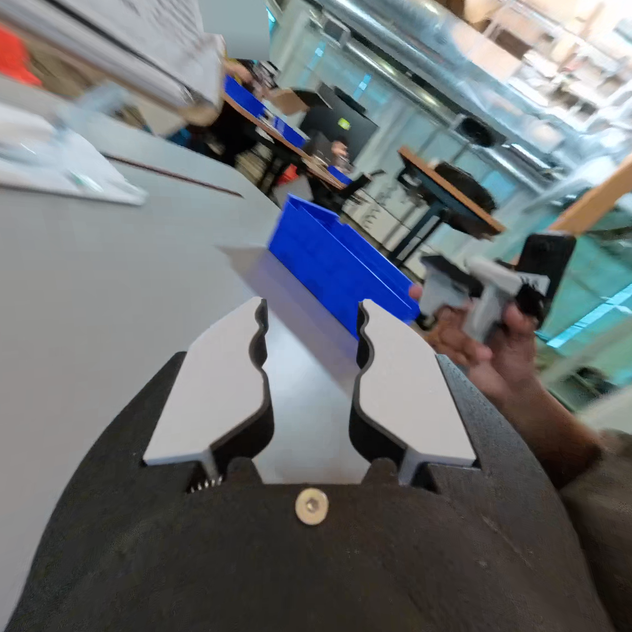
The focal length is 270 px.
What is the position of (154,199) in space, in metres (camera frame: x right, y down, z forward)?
(-0.231, -0.167, 0.396)

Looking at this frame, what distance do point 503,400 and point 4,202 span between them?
0.539 metres

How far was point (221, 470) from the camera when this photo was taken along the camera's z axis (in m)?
0.065

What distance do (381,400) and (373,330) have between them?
0.034 meters

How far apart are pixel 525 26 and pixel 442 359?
18.493ft

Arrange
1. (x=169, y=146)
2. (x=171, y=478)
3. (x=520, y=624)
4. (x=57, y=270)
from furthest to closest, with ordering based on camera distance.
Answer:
1. (x=169, y=146)
2. (x=57, y=270)
3. (x=171, y=478)
4. (x=520, y=624)

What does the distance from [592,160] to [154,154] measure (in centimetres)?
481.2

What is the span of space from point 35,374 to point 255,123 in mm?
2400

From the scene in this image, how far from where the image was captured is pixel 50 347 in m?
0.175

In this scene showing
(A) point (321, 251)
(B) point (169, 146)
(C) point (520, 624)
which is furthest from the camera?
(B) point (169, 146)

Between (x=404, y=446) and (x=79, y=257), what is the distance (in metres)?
0.298

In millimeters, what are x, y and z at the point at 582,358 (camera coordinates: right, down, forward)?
(3304, 530, 3370)

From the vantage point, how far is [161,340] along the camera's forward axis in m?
0.229

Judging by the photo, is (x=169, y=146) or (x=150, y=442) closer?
(x=150, y=442)

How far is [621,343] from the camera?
3.406 meters

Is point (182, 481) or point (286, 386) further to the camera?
point (286, 386)

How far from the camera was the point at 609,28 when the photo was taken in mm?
2712

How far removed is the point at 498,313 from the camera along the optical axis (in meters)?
0.264

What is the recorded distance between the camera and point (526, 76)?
348.8 centimetres

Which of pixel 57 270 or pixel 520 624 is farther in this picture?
pixel 57 270

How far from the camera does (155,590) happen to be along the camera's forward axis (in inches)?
1.58

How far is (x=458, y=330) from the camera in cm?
30.4

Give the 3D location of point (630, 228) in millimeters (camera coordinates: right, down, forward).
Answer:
(4473, -1240, 3889)
